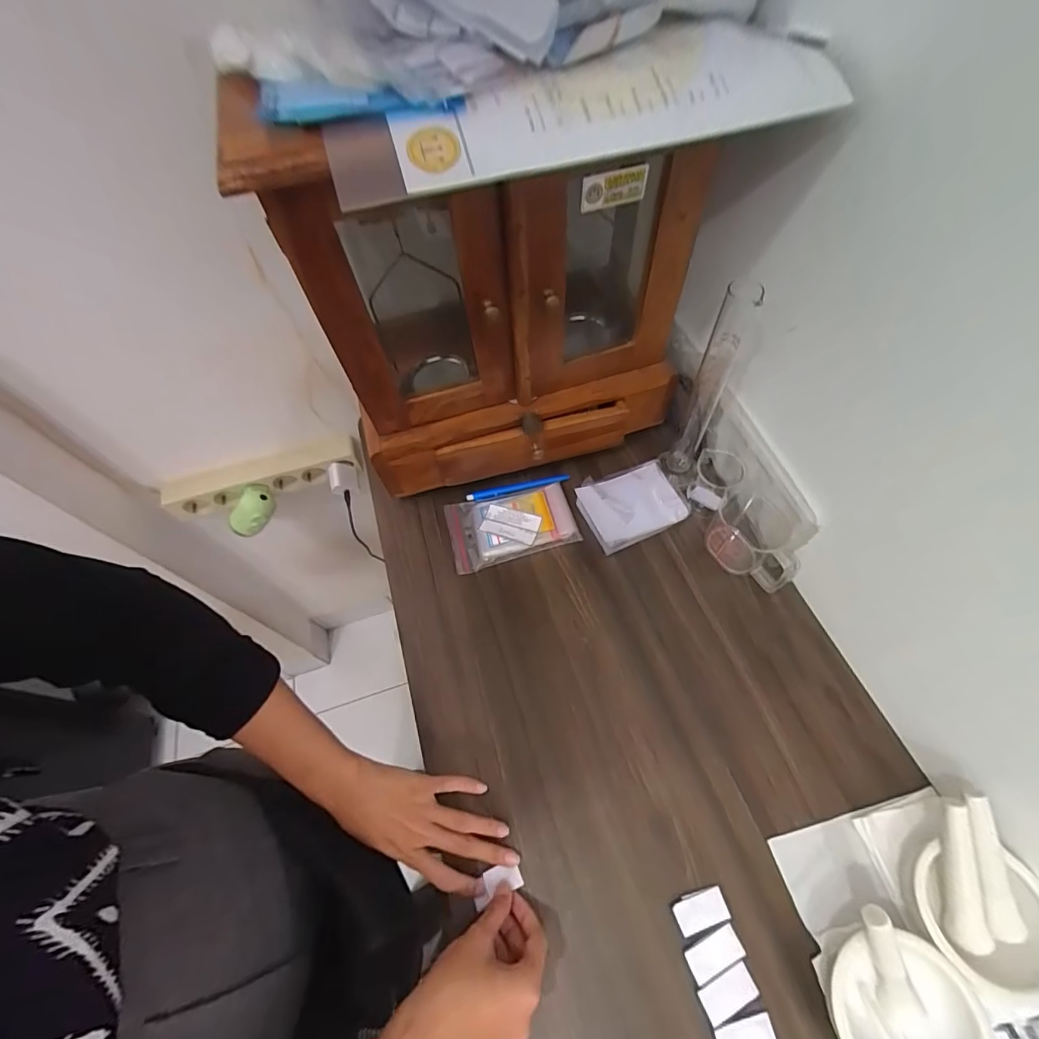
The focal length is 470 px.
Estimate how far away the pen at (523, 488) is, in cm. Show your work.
Edge pixels: (465, 499), (569, 477)
True size across the line of sight ≈ 14.2 cm
Size in the image = √((569 - 465)² + (499 - 477)²) = 106 px
Distance = focal length · true size / size in the image = 470 · 14.2 / 106 = 63.0 cm
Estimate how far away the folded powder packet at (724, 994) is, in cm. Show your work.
Edge pixels: (704, 1010), (751, 977)
True size across the line of sight ≈ 4.6 cm
Size in the image = √((751 - 704)² + (1010 - 977)²) = 57 px
Distance = focal length · true size / size in the image = 470 · 4.6 / 57 = 37.9 cm
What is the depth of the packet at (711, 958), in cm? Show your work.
Edge pixels: (690, 970), (738, 938)
True size across the line of sight ≈ 4.7 cm
Size in the image = √((738 - 690)² + (970 - 938)²) = 58 px
Distance = focal length · true size / size in the image = 470 · 4.7 / 58 = 38.1 cm
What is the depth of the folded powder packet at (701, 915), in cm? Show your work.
Edge pixels: (675, 921), (725, 900)
True size across the line of sight ≈ 4.5 cm
Size in the image = √((725 - 675)² + (921 - 900)²) = 54 px
Distance = focal length · true size / size in the image = 470 · 4.5 / 54 = 39.2 cm
